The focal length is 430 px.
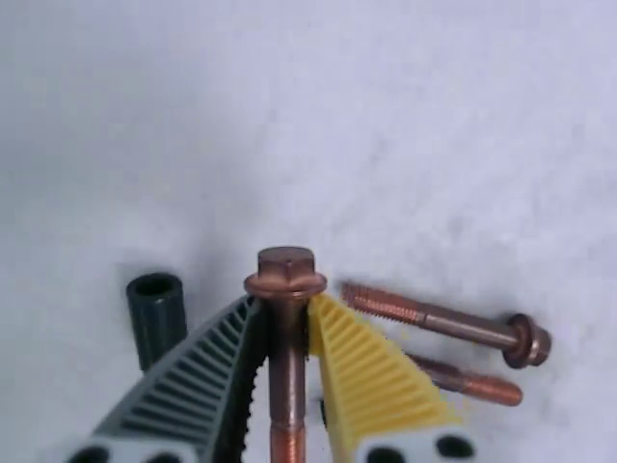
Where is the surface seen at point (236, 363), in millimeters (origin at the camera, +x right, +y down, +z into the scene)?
(-16, 29, 97)

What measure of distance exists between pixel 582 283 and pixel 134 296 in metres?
0.164

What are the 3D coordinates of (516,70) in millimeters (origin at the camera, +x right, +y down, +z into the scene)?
(66, -52, 139)

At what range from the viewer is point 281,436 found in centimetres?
12.8

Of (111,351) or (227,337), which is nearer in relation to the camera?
(227,337)

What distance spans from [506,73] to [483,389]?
0.119 meters

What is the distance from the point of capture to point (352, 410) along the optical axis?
0.285ft

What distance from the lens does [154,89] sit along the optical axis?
0.137 metres

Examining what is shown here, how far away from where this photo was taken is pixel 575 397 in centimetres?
18.4

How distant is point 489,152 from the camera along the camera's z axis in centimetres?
14.7

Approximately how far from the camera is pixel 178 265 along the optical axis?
0.157 metres

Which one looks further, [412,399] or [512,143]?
[512,143]

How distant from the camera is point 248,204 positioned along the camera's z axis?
15.0 centimetres

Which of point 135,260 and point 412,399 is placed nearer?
point 412,399

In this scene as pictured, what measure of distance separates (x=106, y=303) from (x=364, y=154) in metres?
0.107

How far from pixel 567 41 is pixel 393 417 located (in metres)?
0.127

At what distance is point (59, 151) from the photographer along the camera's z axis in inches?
5.55

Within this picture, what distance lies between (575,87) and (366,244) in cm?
8.5

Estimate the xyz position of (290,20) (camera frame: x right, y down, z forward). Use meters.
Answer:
(-0.006, -0.065, 0.132)

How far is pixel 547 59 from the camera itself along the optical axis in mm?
138

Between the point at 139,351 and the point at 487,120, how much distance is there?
0.473 feet
